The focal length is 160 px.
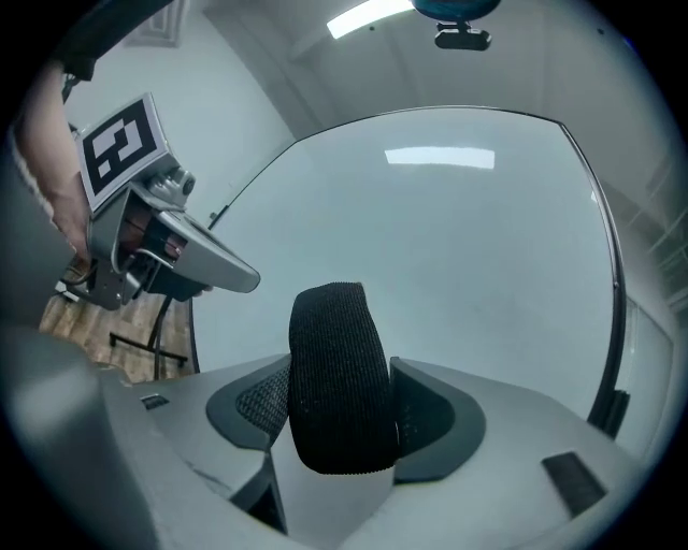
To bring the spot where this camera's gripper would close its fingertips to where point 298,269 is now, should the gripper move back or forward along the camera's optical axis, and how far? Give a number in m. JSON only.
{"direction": "forward", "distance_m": 0.095}

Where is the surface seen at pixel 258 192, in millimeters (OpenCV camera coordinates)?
(-306, -288, 505)

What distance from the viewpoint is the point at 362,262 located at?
0.533ft

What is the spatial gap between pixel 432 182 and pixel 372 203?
0.082m

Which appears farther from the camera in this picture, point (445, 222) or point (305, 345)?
point (445, 222)

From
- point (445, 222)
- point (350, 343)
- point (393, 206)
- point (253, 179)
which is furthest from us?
point (253, 179)

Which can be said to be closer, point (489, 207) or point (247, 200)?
point (489, 207)

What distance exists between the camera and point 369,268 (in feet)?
0.514

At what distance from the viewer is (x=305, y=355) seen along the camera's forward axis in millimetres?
92

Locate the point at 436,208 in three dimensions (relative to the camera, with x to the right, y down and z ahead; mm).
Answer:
(98, -69, 154)

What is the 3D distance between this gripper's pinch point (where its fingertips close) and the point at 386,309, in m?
0.053

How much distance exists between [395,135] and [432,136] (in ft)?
0.305

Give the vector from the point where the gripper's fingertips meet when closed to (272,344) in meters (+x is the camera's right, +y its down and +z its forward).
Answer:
(-0.073, 0.026, 0.057)

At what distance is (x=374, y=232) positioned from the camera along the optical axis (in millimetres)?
175

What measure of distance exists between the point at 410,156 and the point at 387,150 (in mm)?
62

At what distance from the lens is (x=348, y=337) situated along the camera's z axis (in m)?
0.093

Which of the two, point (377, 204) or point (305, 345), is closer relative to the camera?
point (305, 345)

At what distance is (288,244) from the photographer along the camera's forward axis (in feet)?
0.784

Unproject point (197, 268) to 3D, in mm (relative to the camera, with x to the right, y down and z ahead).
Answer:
(-108, -4, 95)

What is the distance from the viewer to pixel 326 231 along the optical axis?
0.213 meters

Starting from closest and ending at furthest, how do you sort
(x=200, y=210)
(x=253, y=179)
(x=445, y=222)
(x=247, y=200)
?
(x=445, y=222) < (x=247, y=200) < (x=253, y=179) < (x=200, y=210)

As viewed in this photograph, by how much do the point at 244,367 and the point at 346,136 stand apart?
58.3cm

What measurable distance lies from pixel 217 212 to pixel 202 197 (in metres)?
0.231

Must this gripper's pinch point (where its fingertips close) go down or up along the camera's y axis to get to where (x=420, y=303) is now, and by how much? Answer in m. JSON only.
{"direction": "up", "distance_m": 0.030}

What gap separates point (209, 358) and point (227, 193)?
76.46 inches

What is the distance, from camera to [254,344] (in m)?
0.176

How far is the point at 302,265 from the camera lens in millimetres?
201
